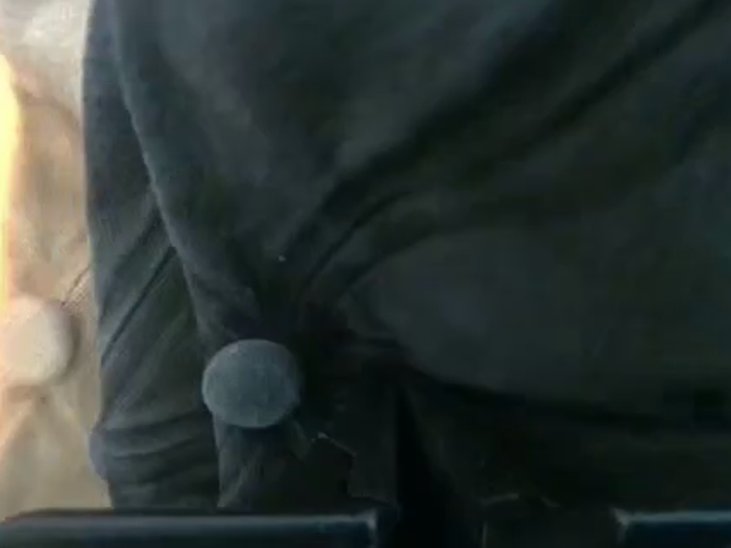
In terms of distance to the camera, between point (560, 405) and point (31, 379) the larger belongs to point (31, 379).
Seen from the camera, point (646, 11) lies at a depth of 3.7 inches.
Measured from the camera, point (64, 208) is 5.5 inches away.
The distance from the camera to point (673, 512) comes out to 1.4 inches.
In terms of distance to the camera, between point (41, 206) and point (416, 146) the larger belongs to point (41, 206).
